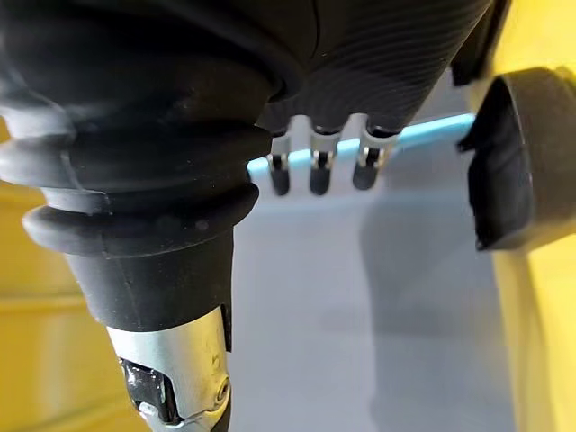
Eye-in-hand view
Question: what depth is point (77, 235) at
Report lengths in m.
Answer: About 0.059 m.

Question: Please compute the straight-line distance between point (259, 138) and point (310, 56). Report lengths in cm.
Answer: About 2.3 cm.

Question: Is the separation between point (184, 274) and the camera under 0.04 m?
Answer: No.

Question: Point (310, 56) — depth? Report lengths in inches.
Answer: About 2.6 in.

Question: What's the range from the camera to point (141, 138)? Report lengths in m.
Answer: About 0.050 m.

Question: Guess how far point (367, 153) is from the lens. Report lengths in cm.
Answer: About 15.8 cm.

